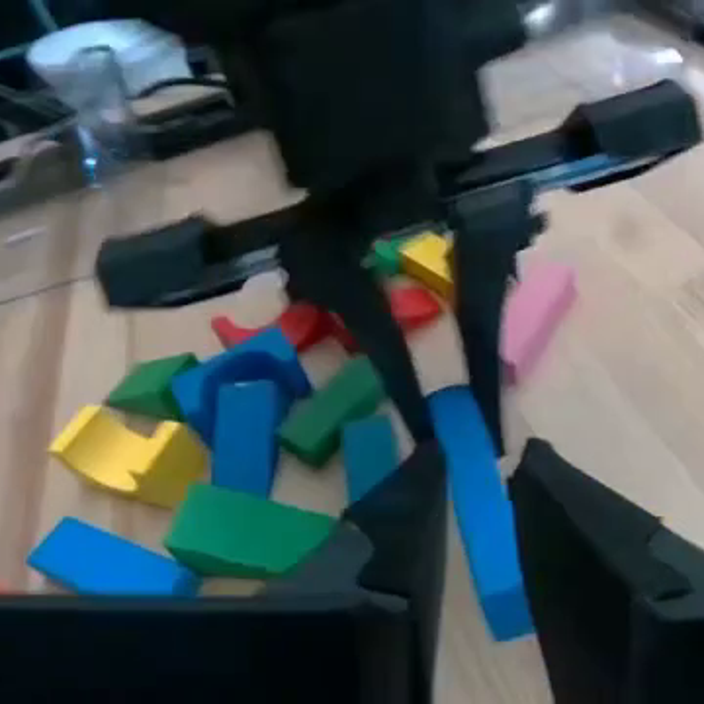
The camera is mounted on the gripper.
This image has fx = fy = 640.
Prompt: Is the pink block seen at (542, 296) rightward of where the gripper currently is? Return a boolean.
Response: True

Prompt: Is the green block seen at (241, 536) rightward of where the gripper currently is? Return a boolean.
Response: False

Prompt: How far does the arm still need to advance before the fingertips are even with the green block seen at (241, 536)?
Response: In the gripper's forward direction, the gap from the tips to the green block seen at (241, 536) measures 5 in.

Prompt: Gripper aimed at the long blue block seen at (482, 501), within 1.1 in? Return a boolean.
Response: False

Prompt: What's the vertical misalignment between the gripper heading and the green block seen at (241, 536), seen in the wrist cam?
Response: Relative to where the jaws point in the wrist view, the green block seen at (241, 536) is 4 in down.

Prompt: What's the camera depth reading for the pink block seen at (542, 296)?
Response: In this image, the depth of the pink block seen at (542, 296) is roughly 13 in.

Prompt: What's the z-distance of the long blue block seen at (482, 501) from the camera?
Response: The camera is separated from the long blue block seen at (482, 501) by 7 in.

